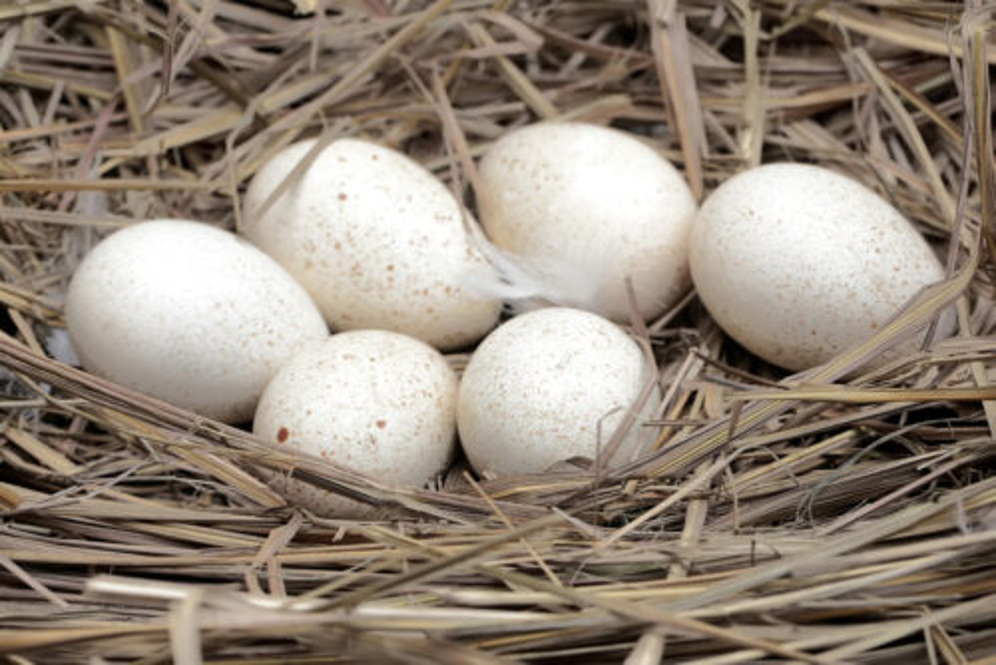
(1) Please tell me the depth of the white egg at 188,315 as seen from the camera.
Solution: Depth: 386 millimetres.
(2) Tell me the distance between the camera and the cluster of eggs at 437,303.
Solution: Its depth is about 415 millimetres.
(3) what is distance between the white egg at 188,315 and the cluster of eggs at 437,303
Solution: About 63 millimetres apart.
